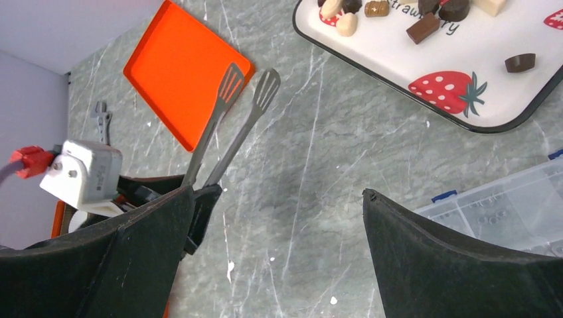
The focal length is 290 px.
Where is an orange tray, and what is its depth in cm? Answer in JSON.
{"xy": [182, 56], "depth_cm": 59.7}
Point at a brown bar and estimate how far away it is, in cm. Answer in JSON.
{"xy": [427, 26], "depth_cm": 36.4}
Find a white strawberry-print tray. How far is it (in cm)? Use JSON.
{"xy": [446, 71], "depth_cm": 36.1}
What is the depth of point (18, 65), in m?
0.766
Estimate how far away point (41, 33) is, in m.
0.692
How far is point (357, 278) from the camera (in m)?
0.378
